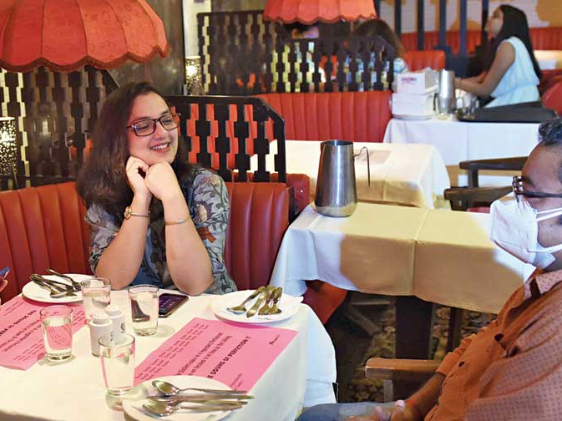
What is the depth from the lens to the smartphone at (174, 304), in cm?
190.9
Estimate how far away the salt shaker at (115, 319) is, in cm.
163.4
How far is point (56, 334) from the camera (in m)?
1.569
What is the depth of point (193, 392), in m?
1.416
